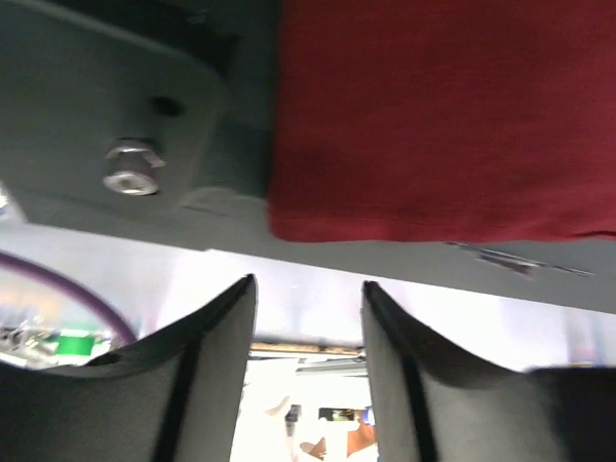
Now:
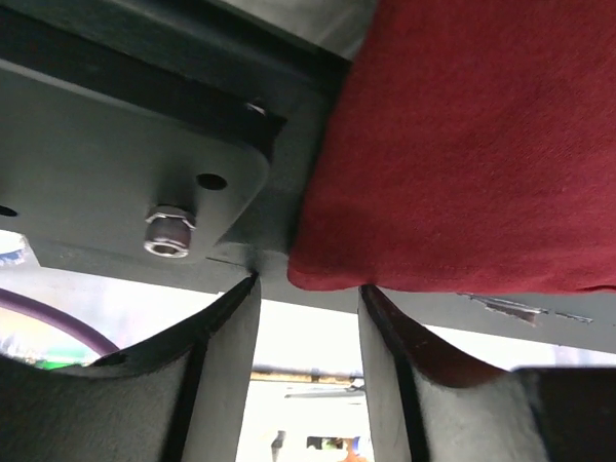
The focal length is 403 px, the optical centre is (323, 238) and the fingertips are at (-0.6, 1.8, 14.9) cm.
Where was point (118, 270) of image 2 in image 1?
[105, 225]
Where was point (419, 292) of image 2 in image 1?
[405, 242]
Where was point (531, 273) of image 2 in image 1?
[519, 218]
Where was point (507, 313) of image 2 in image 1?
[502, 265]
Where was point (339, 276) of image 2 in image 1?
[320, 223]
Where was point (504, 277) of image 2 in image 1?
[491, 223]
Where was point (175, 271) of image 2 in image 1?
[160, 225]
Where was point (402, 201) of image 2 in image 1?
[373, 134]
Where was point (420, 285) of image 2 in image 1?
[405, 234]
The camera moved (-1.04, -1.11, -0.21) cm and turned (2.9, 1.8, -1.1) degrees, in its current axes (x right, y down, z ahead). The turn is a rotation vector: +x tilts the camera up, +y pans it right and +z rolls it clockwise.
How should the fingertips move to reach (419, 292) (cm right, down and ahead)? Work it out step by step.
In image 1: (405, 242)
Lens distortion: small
With the camera's turn undone = (405, 242) rotated by (-2.9, -1.8, 1.1) degrees = (392, 264)
Parallax in y = 264 - 292 = -28 px
Pixels from centre = 264 - 238 = 26 px
Depth = (focal length × move down - pixels from centre × move ahead) / parallax = (403 × (-1.11) - 26 × (-0.21)) / (-28) = (-447.33 - (-5.46)) / (-28) = -441.87 / (-28) = 15.8 cm
Right of the camera = (x - centre x) × depth / focal length = (419 - 323) × 15.8 / 403 = 3.8 cm
Down from the camera = (y - centre y) × depth / focal length = (292 - 238) × 15.8 / 403 = 2.1 cm
Offset = (right, down, depth) - fingertips = (3.8, 2.1, 15.8) - (-0.6, 1.8, 14.9) = (4.4, 0.3, 0.9) cm
Between the fingers? maybe
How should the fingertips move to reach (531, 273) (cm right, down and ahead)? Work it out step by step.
In image 1: (519, 218)
Lens distortion: small
With the camera's turn undone = (519, 218) rotated by (-2.9, -1.8, 1.1) degrees = (504, 242)
Parallax in y = 242 - 273 = -31 px
Pixels from centre = 242 - 238 = 4 px
Depth = (focal length × move down - pixels from centre × move ahead) / parallax = (403 × (-1.11) - 4 × (-0.21)) / (-31) = (-447.33 - (-0.84)) / (-31) = -446.49 / (-31) = 14.4 cm
Right of the camera = (x - centre x) × depth / focal length = (531 - 323) × 14.4 / 403 = 7.4 cm
Down from the camera = (y - centre y) × depth / focal length = (273 - 238) × 14.4 / 403 = 1.3 cm
Offset = (right, down, depth) - fingertips = (7.4, 1.3, 14.4) - (-0.6, 1.8, 14.9) = (8.0, -0.5, -0.5) cm
Between the fingers? no
